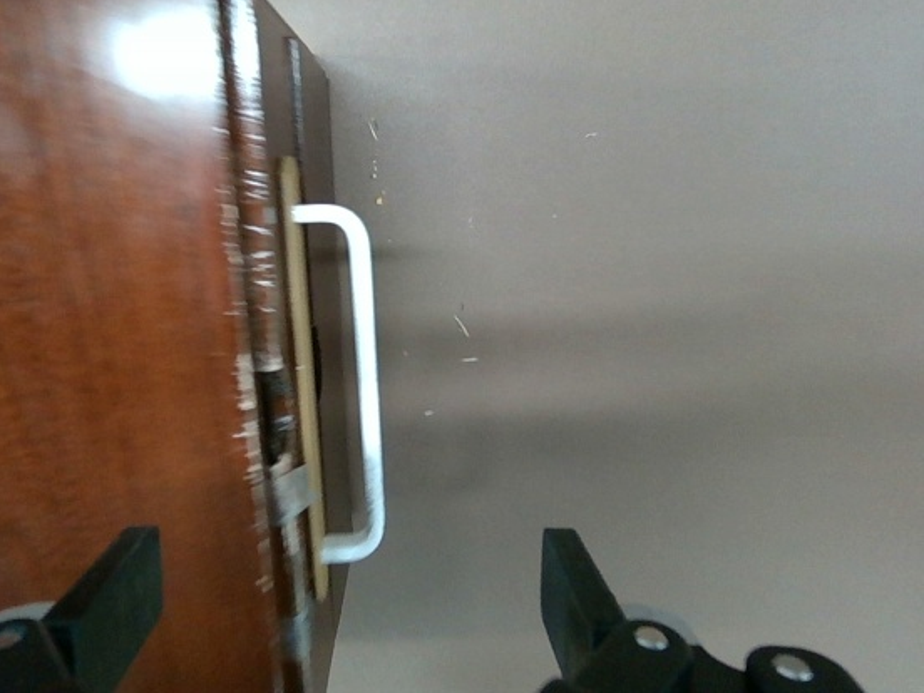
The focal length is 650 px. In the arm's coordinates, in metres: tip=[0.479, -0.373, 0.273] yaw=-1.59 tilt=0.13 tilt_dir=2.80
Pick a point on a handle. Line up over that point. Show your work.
Handle: at (365, 382)
Spot straight below the gripper: (394, 305)
Gap right in the picture ~ -0.008 m
Gap up in the picture ~ -0.003 m
Picture right, in the arm's axes = (cos(yaw), sin(yaw)) = (cos(-1.59), sin(-1.59)) = (-0.019, -1.000)
Picture up, in the arm's axes = (-sin(yaw), cos(yaw)) = (1.000, -0.019)
Move = gap right * picture right + gap up * picture up = -0.008 * (-0.019, -1.000) + (-0.003) * (1.000, -0.019) = (-0.003, 0.008) m
Target = tip + move = (0.479, -0.373) + (-0.003, 0.008) = (0.476, -0.365) m
Distance to move = sqrt((-0.003)**2 + 0.008**2) = 0.009 m
Lined up before moving (within 0.02 m)? 0.009 < 0.02, so yes
